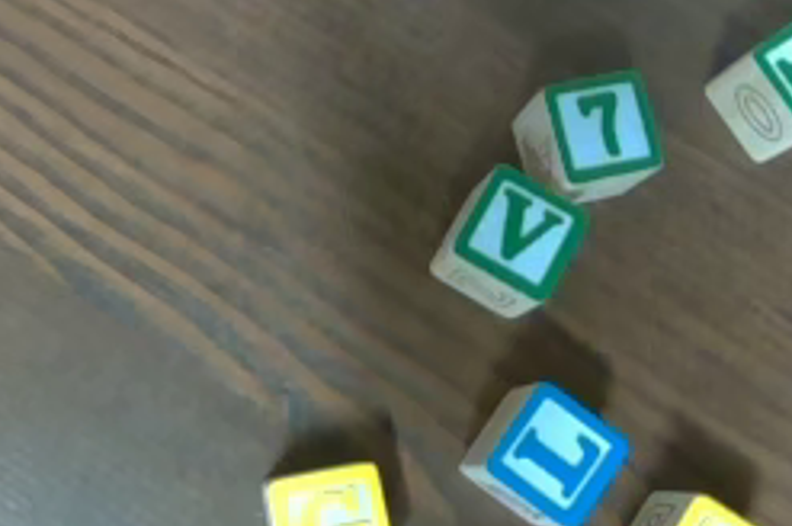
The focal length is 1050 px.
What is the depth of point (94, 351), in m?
0.31
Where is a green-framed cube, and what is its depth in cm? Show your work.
Position in the image: (591, 139)
Edges: (524, 156), (654, 121)
Apparent size = sqrt((654 - 524)^2 + (156 - 121)^2) = 135 px
Real size: about 3.7 cm
Distance = focal length * real size / apparent size = 1050 * 3.7 / 135 = 28.8 cm
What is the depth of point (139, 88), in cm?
32.3
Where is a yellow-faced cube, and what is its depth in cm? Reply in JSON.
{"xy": [325, 505], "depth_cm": 27.6}
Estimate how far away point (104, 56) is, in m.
0.32
